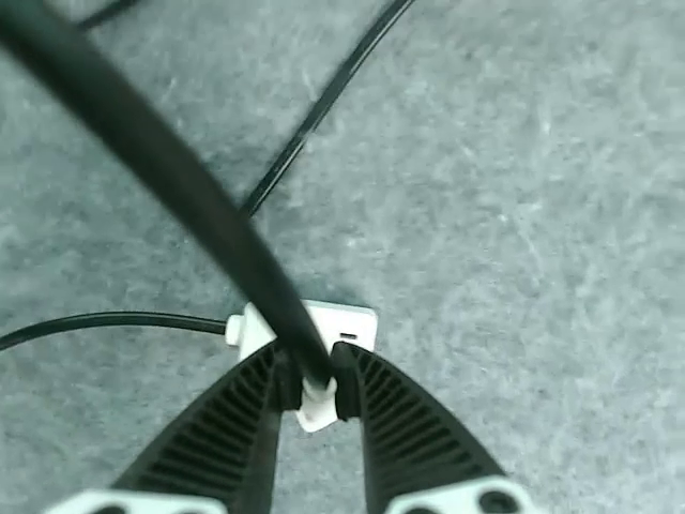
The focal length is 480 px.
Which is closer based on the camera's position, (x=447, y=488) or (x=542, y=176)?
(x=447, y=488)

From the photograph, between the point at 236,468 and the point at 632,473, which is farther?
the point at 632,473

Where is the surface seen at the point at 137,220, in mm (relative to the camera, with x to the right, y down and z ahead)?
(-87, -15, 193)

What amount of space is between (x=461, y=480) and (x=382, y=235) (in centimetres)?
11.5

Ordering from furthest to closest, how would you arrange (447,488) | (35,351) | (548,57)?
(35,351), (548,57), (447,488)

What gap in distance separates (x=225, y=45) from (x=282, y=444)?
0.522 feet

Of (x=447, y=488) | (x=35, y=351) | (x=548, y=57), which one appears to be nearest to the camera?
(x=447, y=488)

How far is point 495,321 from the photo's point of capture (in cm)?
18.5

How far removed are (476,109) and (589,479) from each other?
0.483 ft

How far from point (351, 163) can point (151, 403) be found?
0.416 ft

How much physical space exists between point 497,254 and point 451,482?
116 millimetres

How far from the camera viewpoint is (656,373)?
18.2 centimetres

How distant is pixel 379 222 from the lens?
0.610ft

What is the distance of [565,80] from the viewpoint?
17.9 cm

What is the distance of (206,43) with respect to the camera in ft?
0.619

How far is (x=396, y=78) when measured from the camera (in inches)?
7.23

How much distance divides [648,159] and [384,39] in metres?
0.107

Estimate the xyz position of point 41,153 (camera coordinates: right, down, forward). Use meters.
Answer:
(-0.127, -0.042, 0.195)

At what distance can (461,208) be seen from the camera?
7.23 inches

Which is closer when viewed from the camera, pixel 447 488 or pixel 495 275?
pixel 447 488

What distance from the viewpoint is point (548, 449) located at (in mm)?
186

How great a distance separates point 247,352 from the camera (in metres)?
0.172

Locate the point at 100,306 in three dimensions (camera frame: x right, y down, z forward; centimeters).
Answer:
(-10.4, 2.0, 19.7)
